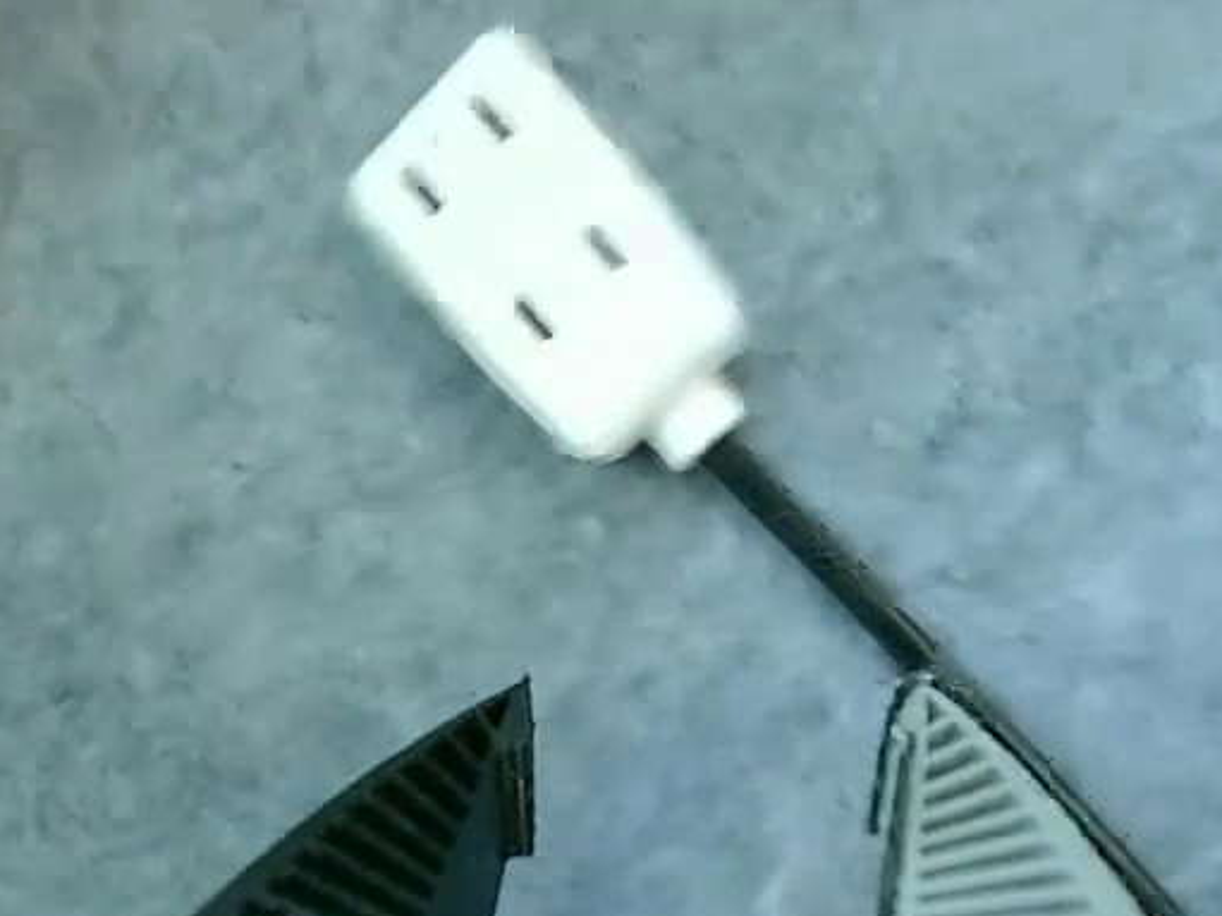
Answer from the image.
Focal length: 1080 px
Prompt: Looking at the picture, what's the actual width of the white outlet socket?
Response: 3.1 cm

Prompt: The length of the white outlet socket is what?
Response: 5.7 cm

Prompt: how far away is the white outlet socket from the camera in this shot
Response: 13.5 cm

